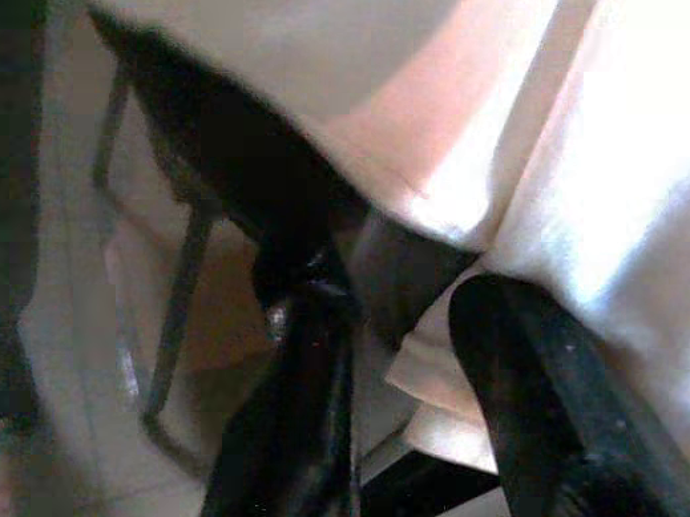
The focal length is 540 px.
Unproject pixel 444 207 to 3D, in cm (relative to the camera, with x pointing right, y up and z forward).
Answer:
(1.4, 0.7, 7.7)

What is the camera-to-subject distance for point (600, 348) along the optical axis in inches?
2.87

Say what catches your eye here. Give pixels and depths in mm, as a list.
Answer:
- white garment (636, 210): 69 mm

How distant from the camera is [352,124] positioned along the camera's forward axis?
0.253ft

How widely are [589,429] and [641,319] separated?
0.022 meters

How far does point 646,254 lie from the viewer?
0.234 ft

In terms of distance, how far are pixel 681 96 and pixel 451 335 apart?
0.166 feet

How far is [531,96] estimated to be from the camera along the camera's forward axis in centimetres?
7.0

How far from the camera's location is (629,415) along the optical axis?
60mm

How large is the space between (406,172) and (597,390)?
0.038 metres

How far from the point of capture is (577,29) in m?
0.065

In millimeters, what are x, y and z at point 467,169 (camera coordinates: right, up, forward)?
(17, 12, 75)

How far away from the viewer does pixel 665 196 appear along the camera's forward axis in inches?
2.68

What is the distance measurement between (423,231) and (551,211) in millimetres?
19

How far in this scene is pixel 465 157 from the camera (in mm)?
74
